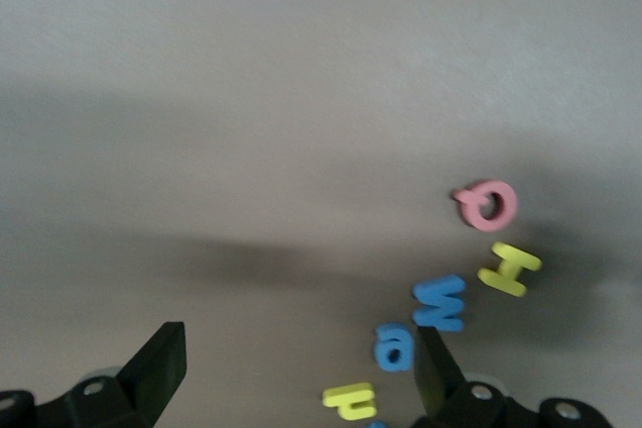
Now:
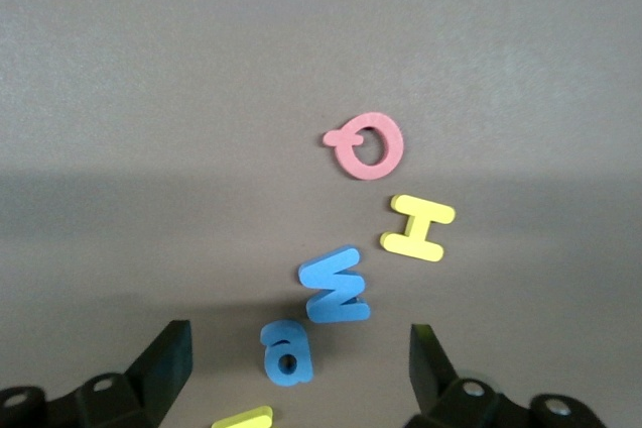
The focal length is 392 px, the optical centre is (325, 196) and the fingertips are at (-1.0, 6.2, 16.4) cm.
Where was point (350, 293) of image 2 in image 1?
[451, 311]
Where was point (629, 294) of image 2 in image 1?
out of view
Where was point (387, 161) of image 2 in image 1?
[501, 219]
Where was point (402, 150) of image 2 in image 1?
[516, 214]
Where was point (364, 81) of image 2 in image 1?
[496, 154]
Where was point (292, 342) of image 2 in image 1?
[401, 341]
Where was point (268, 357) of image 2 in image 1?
[380, 349]
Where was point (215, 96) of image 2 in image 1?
[367, 155]
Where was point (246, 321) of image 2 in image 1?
[366, 319]
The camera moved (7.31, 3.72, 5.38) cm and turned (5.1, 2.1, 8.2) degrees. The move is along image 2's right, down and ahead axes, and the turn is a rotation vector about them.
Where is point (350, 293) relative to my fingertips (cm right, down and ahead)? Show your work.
Same point in image 1: (451, 311)
Lens distortion: small
Without the rotation = (451, 311) rotated by (-5.1, -2.1, -8.2) degrees = (457, 330)
Disparity in x = 457 - 350 = 107 px
Pixels from centre = 457 - 325 = 132 px
Depth = (focal length × move right - pixels from centre × move ahead) / disparity = (392 × 7.31 - 132 × 5.38) / 107 = (2865.52 - 710.16) / 107 = 2155.36 / 107 = 20.1 cm
Right of the camera = (x - centre x) × depth / focal length = (350 - 325) × 20.1 / 392 = 1.3 cm
Down from the camera = (y - centre y) × depth / focal length = (293 - 196) × 20.1 / 392 = 5.0 cm
From the fingertips = (right, down, depth) - fingertips = (1.3, 5.0, 20.1) - (-1.0, 6.2, 16.4) = (2.3, -1.2, 3.7) cm
Would closing now pinch that exact spot? no
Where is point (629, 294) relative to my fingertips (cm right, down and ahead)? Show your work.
Same point in image 1: out of view, so can't triangulate
Depth by eye ≈ 22.5 cm
Right of the camera ≈ 17.6 cm
Down from the camera ≈ 5.7 cm
From the fingertips = (right, down, depth) - fingertips = (17.6, 5.7, 22.5) - (-1.0, 6.2, 16.4) = (18.6, -0.5, 6.1) cm
Would closing now pinch that exact spot? no
